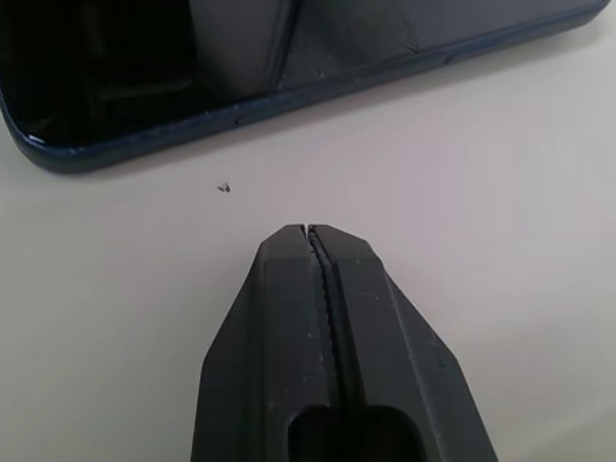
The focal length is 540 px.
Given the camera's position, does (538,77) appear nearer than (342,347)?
No

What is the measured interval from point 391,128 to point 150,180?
5.4 cm

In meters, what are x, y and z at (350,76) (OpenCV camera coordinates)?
(0.009, -0.033, 0.115)

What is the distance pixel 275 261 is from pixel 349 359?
1.9 centimetres

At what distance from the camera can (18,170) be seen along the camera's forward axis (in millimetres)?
97

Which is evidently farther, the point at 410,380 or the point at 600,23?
the point at 600,23

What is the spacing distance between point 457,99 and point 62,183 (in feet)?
0.295

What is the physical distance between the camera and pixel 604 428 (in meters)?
0.109

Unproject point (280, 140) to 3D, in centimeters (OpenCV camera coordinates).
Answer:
(-0.6, -1.9, 11.4)

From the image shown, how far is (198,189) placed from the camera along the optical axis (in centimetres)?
10.5

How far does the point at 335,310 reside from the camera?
69mm

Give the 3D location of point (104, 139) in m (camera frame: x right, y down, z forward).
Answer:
(-0.037, -0.017, 0.096)

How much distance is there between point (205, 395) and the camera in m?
0.065

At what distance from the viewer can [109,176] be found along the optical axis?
0.332 ft

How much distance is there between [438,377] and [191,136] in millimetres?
65

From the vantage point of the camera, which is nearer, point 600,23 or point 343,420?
point 343,420

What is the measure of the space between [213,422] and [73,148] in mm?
59

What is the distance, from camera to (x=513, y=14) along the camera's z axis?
133 mm

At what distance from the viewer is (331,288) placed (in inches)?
2.84

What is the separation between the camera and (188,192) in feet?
0.341
